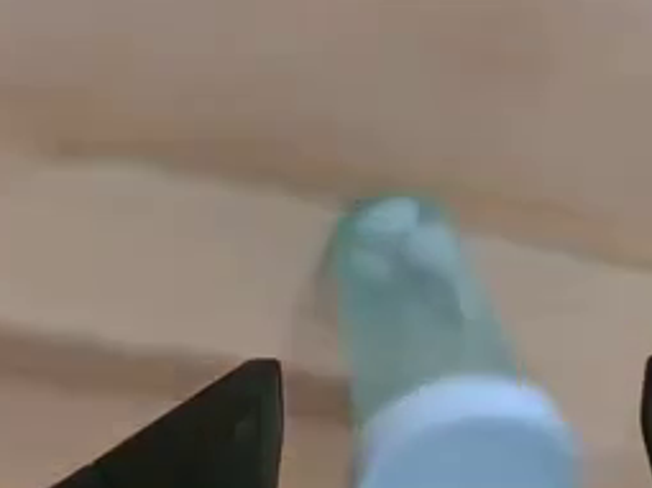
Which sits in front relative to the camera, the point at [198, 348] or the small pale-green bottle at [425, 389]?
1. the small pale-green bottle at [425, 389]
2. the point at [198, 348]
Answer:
1
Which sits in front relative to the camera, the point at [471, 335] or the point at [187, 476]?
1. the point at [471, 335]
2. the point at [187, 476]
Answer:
2
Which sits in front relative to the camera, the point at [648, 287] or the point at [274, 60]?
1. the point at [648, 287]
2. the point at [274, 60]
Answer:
2
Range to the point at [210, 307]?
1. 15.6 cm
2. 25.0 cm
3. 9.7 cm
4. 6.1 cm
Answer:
1
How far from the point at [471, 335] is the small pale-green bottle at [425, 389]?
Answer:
1.5 cm
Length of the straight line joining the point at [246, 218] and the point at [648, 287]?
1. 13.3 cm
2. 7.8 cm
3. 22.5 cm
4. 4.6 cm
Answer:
2
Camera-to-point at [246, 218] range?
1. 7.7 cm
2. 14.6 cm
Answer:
2
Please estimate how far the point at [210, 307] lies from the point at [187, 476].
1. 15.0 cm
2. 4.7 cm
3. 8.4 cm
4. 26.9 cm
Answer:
3
